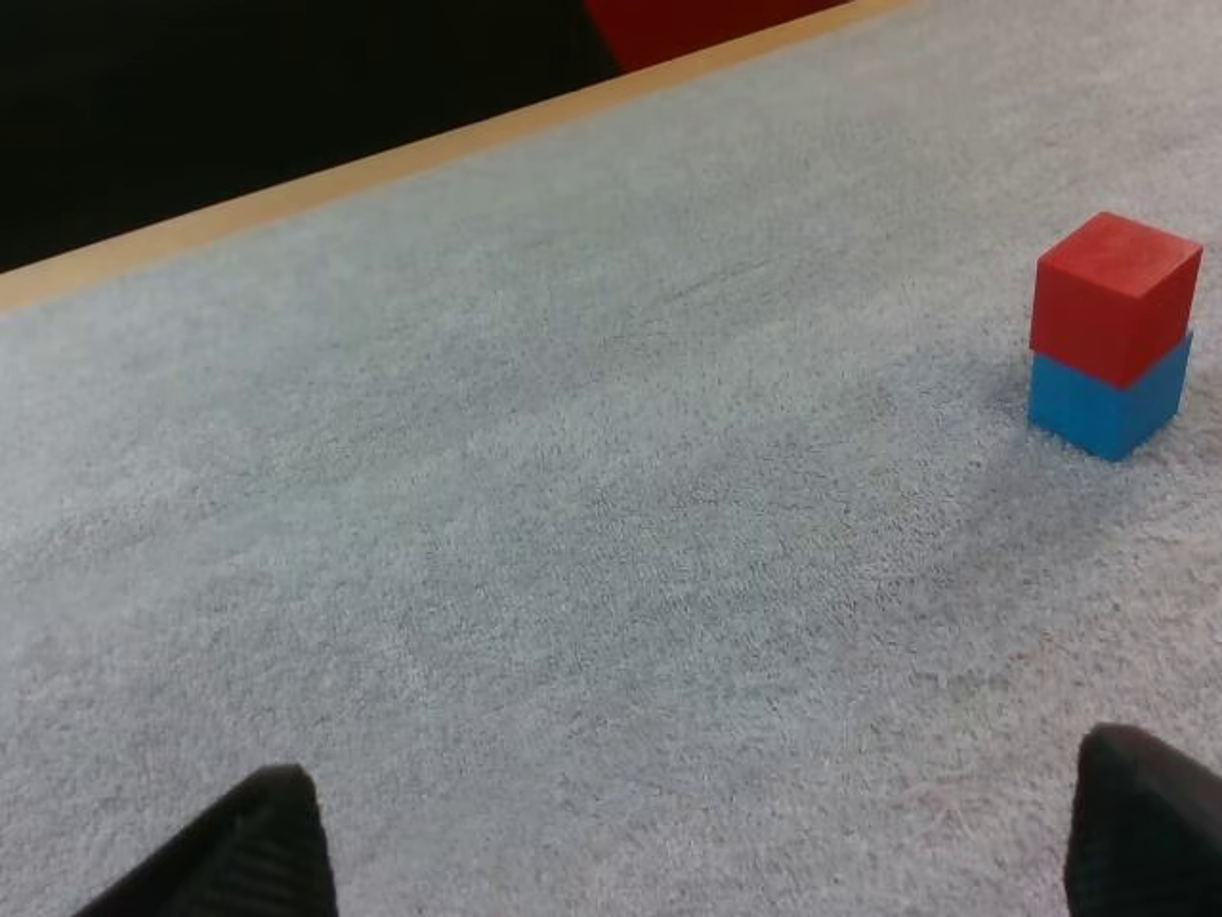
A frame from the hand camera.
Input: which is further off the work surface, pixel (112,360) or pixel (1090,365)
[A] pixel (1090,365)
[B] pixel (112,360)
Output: [A]
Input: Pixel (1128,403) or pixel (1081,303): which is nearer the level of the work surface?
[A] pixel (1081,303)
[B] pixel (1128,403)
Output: [B]
